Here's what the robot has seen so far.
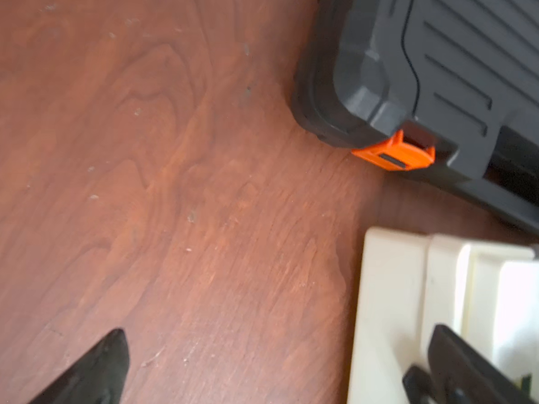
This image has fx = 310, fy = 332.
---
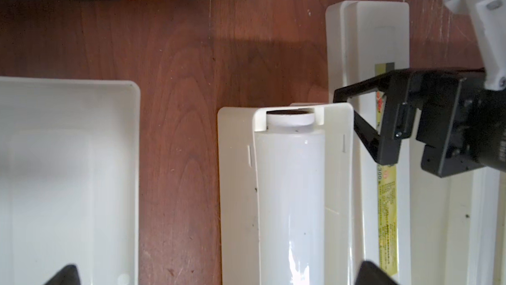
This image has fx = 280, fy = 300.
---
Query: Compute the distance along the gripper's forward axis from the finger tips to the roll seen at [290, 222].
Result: 8 centimetres
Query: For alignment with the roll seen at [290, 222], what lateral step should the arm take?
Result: 5 centimetres to the right
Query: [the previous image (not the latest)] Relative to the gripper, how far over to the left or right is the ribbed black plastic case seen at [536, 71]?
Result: 18 centimetres to the right
